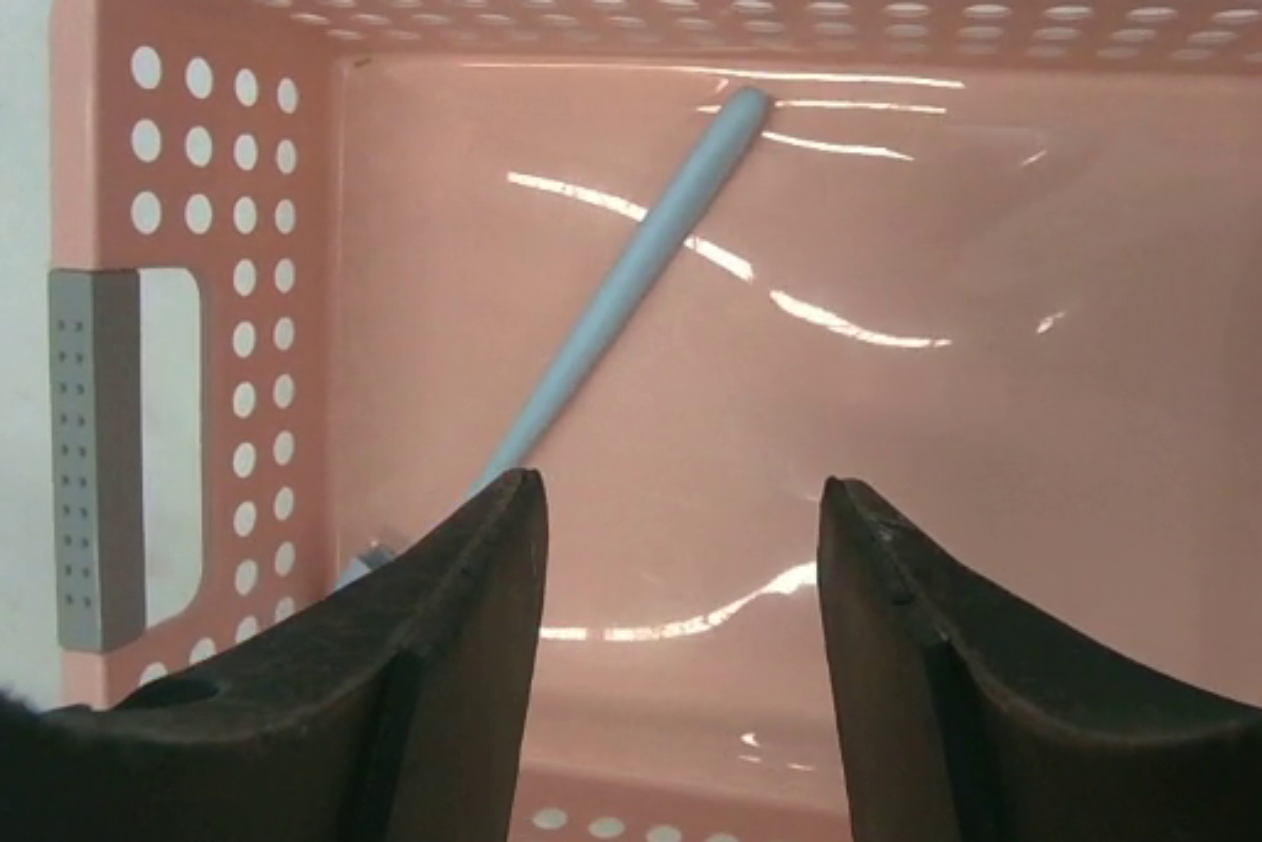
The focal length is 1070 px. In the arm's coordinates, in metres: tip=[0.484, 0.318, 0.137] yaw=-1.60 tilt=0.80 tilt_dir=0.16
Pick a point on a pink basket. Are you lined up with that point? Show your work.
Pink basket: at (987, 308)
Spot straight below the gripper: (779, 391)
Offset right in the picture: about 0.049 m
Offset up in the picture: about 0.020 m
Picture right, in the arm's axes = (cos(yaw), sin(yaw)) = (cos(-1.60), sin(-1.60)) = (-0.029, -1.000)
Picture up, in the arm's axes = (-sin(yaw), cos(yaw)) = (1.000, -0.029)
Move = offset right * picture right + offset up * picture up = 0.049 * (-0.029, -1.000) + 0.020 * (1.000, -0.029) = (0.019, -0.050) m
Target = tip + move = (0.484, 0.318) + (0.019, -0.050) = (0.503, 0.268) m
Distance to move = sqrt(0.019^2 + (-0.050)^2) = 0.053 m
Lined up (within 0.02 m)? 0.053 >= 0.02, so no
